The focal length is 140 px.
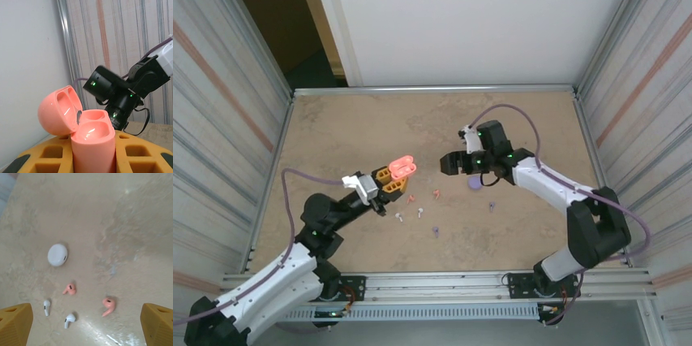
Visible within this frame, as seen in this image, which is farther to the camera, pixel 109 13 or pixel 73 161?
pixel 109 13

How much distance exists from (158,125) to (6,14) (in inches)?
35.47

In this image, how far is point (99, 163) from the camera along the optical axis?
2.33 inches

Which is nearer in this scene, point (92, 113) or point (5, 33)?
point (92, 113)

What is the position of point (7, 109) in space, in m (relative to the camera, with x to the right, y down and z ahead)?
(-0.374, 0.110, 0.679)

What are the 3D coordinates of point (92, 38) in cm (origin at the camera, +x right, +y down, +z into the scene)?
(3.9, -28.8, 84.2)

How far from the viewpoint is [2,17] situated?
66.3cm

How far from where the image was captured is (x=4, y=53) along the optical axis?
668 mm

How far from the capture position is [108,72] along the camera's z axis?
0.299 metres

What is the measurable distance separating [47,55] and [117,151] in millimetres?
875

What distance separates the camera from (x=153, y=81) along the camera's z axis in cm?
27.1

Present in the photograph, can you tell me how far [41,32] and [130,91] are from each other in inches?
28.56

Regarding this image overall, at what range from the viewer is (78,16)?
2.806 feet

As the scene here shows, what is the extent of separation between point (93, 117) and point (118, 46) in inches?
29.12

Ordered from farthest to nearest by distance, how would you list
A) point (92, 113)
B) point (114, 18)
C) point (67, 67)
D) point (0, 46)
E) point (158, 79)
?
point (67, 67), point (114, 18), point (0, 46), point (158, 79), point (92, 113)

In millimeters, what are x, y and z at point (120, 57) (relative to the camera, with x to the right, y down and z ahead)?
(191, -164, 776)

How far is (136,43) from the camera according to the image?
2.338ft

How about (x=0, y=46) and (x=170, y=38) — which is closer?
(x=170, y=38)

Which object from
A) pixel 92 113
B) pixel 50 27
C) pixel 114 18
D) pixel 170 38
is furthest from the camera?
pixel 50 27

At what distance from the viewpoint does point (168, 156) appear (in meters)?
0.058

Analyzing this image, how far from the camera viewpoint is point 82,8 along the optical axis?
2.717ft

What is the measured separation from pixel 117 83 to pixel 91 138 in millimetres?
241

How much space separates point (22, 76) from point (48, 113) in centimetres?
75.0
